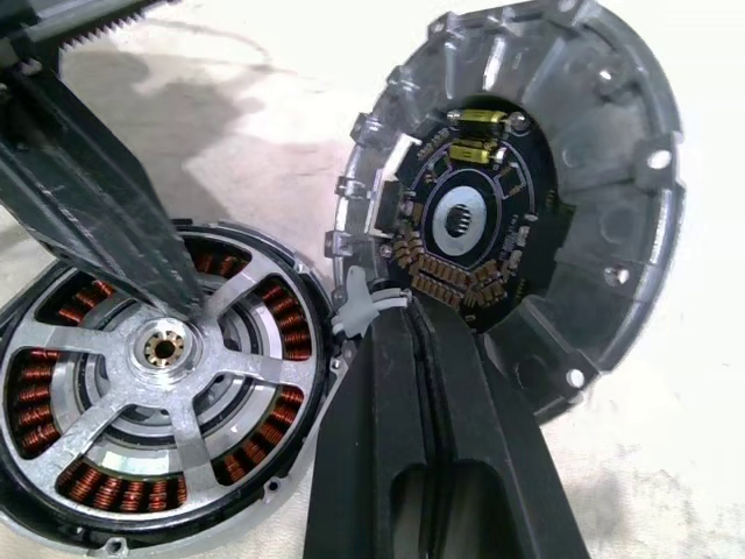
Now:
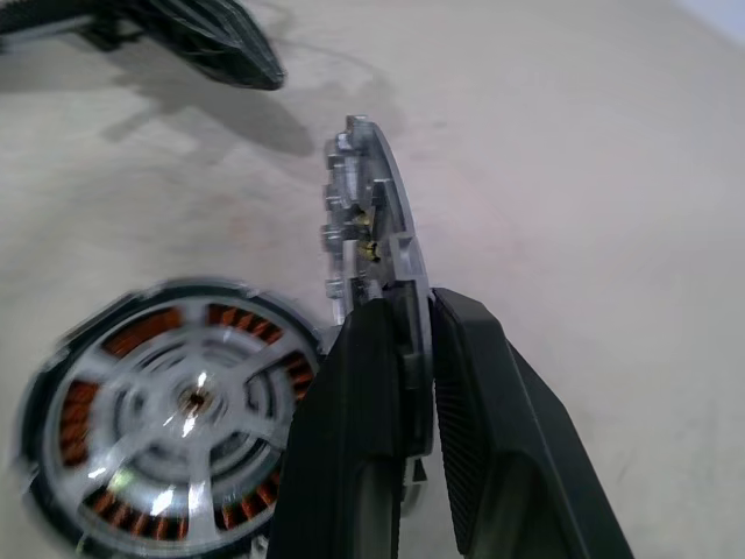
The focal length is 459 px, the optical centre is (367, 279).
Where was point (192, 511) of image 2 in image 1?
moved
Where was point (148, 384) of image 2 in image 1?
moved
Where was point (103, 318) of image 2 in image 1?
on the gripper
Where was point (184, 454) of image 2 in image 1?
moved
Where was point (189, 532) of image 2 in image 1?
moved
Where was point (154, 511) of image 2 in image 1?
moved
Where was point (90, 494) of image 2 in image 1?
on the gripper
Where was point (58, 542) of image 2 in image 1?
on the gripper
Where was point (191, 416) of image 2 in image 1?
moved
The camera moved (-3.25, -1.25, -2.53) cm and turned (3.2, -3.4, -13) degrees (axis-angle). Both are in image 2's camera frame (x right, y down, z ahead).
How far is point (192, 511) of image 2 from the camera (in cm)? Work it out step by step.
Match in image 1: it moved, so can't triangulate
Depth ≈ 10.6 cm
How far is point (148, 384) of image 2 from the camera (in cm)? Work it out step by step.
Match in image 1: it moved, so can't triangulate
Depth ≈ 11.6 cm
